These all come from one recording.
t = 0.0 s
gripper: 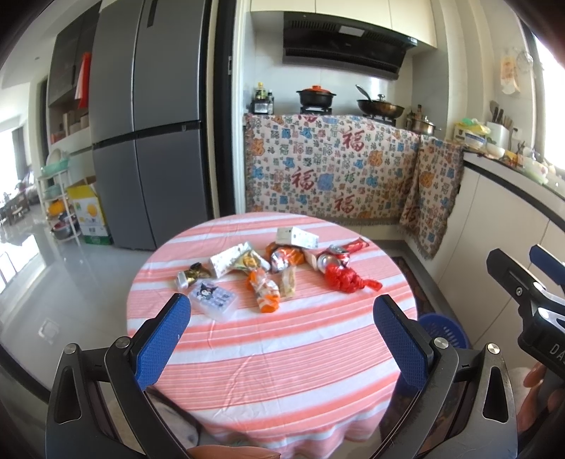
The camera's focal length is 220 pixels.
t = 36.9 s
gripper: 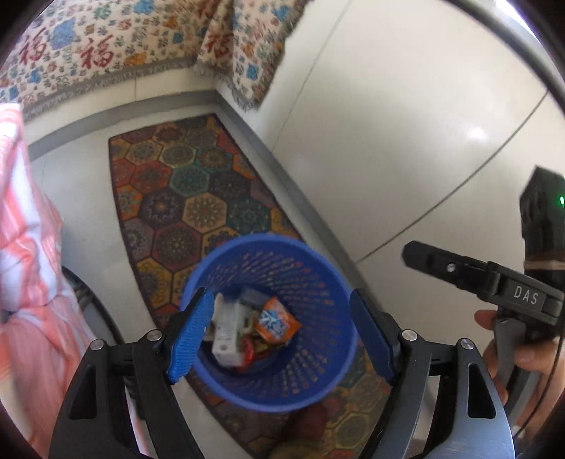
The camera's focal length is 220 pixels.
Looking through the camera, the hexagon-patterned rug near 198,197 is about 605 mm away.
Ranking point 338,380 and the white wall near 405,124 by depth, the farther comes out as the white wall near 405,124.
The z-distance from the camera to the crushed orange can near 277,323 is 401 mm.
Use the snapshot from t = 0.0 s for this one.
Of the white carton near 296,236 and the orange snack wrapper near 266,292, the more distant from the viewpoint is the white carton.
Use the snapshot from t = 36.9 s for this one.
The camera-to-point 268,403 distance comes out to 214 mm.
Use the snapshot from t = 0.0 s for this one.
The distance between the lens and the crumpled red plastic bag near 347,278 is 434 mm.
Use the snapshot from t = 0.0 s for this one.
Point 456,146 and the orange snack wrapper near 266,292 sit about 1055 mm from each other.
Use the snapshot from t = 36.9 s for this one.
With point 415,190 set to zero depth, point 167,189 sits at 225 mm.
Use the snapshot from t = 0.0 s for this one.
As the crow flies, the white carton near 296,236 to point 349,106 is 1464 mm.
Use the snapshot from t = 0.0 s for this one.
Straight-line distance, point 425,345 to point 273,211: 1164 mm.
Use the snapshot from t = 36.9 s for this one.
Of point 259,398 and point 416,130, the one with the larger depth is point 416,130.
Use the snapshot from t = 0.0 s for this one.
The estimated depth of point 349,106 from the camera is 1427 mm.
